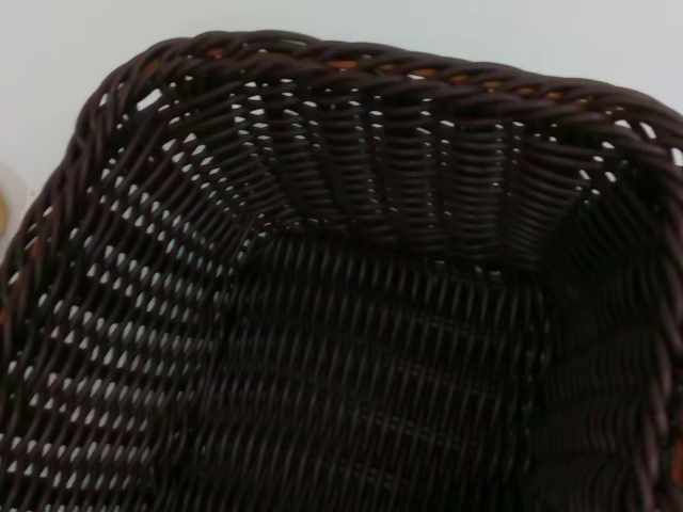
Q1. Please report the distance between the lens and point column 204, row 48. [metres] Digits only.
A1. 0.218

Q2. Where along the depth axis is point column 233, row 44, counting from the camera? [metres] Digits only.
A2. 0.217

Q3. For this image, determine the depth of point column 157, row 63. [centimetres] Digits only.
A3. 22.0

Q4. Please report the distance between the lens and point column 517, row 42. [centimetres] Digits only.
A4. 31.3

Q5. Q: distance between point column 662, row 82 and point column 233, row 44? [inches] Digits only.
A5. 7.6

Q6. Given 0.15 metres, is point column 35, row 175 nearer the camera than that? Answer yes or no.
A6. No.

